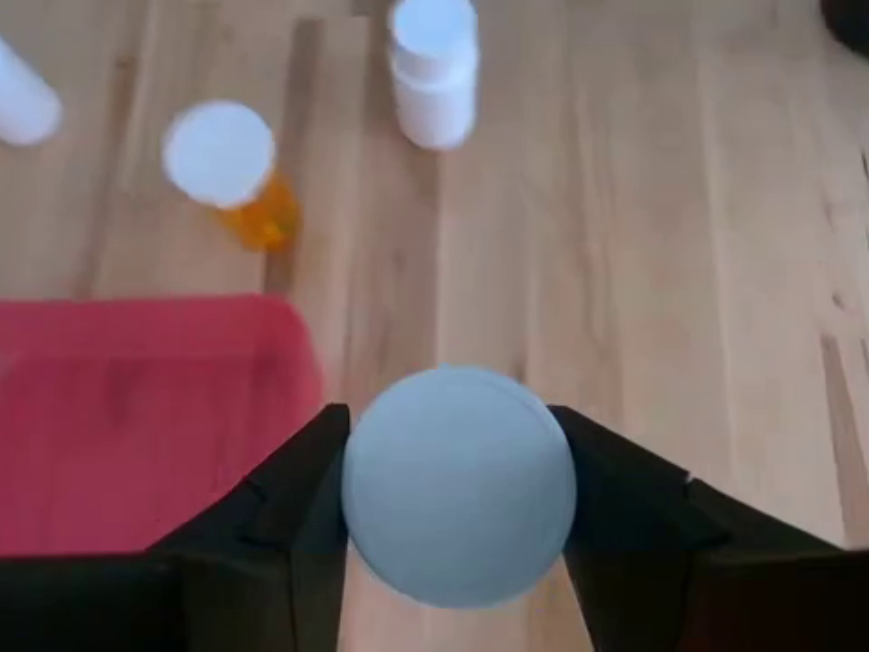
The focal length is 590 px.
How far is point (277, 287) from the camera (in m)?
0.297
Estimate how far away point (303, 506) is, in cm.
6.7
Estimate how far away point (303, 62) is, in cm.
33.8
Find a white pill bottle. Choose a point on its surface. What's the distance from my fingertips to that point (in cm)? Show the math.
Where the fingertips would meet: pixel (458, 431), depth ≈ 10.9 cm
White pill bottle: pixel (440, 47), depth ≈ 24.3 cm
Ahead = object depth − fingertip depth = 24.3 − 10.9 = 13.4 cm
Right of the fingertips ≈ 0.6 cm
Down from the fingertips ≈ -13.6 cm
Distance = √(ahead² + right² + down²) = √(13.4² + 0.6² + (-13.6)²) = 19.1 cm
